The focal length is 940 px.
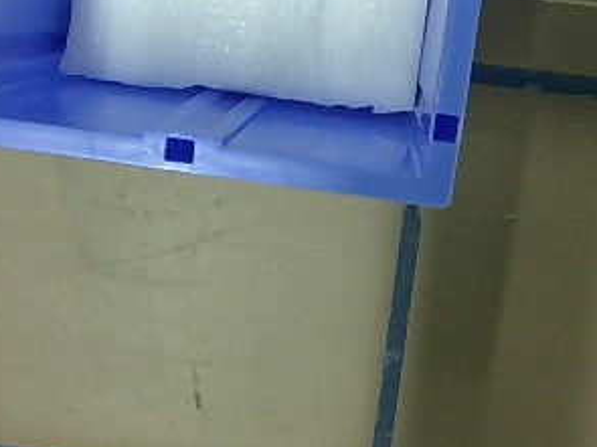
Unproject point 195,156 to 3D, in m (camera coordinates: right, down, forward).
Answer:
(-0.037, -0.024, 0.342)

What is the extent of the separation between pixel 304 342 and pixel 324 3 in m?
0.18

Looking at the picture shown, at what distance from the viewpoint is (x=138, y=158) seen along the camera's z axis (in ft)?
1.12

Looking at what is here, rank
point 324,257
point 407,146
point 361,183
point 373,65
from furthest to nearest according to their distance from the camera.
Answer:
1. point 324,257
2. point 373,65
3. point 407,146
4. point 361,183

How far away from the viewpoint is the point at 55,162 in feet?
1.60

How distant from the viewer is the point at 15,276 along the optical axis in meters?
0.51

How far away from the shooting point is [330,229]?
19.10 inches

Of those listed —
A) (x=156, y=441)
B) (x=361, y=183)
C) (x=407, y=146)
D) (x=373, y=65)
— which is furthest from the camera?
(x=156, y=441)

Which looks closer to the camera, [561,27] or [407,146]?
[407,146]

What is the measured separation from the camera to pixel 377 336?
1.633ft

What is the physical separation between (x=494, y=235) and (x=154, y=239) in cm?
17.6

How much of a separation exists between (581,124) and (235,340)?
0.698 ft

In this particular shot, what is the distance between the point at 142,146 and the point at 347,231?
0.17 metres

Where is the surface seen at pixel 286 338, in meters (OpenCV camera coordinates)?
(-0.006, 0.061, 0.502)

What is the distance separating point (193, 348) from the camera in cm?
50.8

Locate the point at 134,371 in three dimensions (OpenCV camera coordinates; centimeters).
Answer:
(-8.7, 7.8, 51.4)

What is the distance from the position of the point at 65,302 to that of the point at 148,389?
0.06 metres

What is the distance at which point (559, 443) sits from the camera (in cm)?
50.4

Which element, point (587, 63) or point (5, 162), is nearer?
point (587, 63)

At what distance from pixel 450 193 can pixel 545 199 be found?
0.488 ft

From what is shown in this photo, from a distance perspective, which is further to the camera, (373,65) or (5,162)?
(5,162)

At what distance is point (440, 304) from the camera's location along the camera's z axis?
0.49 metres

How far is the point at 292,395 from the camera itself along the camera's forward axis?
0.51 m
